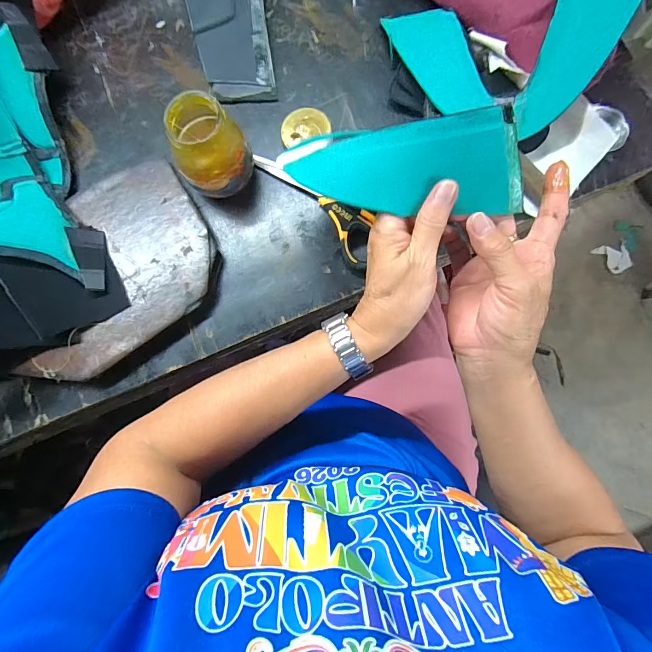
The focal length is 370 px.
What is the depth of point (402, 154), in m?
0.251
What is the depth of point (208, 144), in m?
0.321
